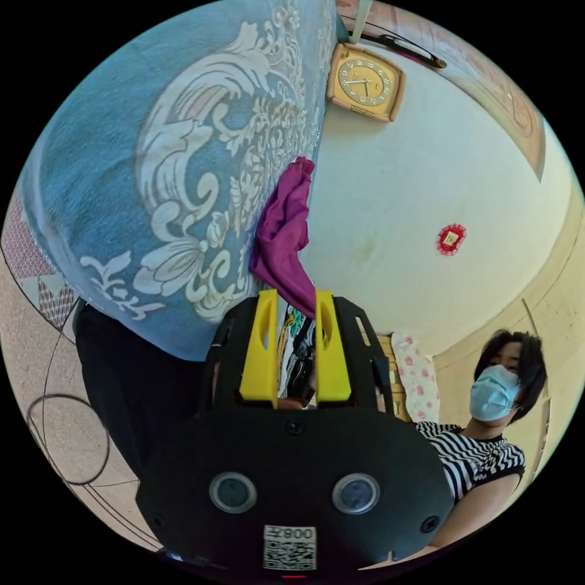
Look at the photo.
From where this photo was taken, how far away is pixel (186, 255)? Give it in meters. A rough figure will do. About 0.07 meters
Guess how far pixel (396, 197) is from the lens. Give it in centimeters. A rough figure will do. About 77 centimeters
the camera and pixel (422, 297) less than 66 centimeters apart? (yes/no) No
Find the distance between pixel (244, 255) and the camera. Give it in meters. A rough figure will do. About 0.13 meters
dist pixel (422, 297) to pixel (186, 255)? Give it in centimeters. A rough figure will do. About 179 centimeters
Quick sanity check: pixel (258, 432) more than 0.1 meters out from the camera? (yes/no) No
